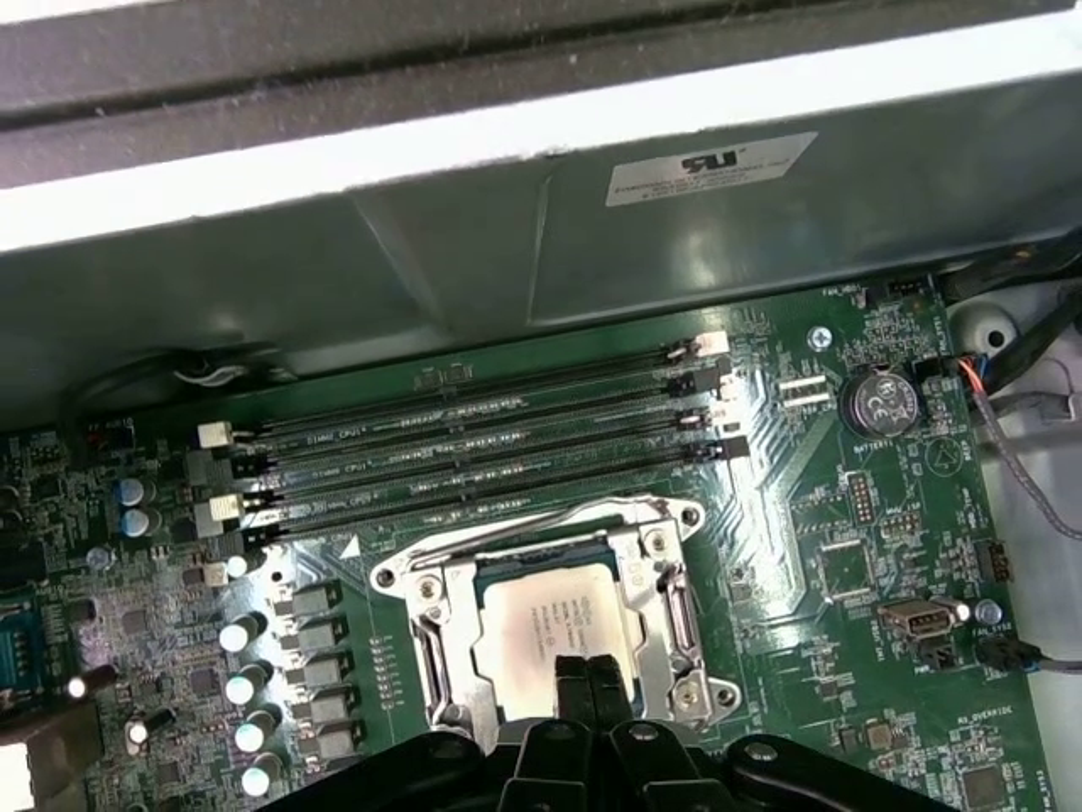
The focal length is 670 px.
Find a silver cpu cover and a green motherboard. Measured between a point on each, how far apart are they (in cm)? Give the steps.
Silver cpu cover: pixel (497, 604), depth: about 19.4 cm
Green motherboard: pixel (805, 415), depth: about 21.0 cm
Gap in the image plane: about 11.0 cm
Depth gap = 21.0 - 19.4 = 1.6 cm
Total distance = sqrt(gap in the image plane^2 + depth gap^2) = sqrt(11.0^2 + 1.6^2) = 11.1 cm
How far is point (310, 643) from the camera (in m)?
0.191
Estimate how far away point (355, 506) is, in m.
0.200
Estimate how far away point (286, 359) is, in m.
0.191
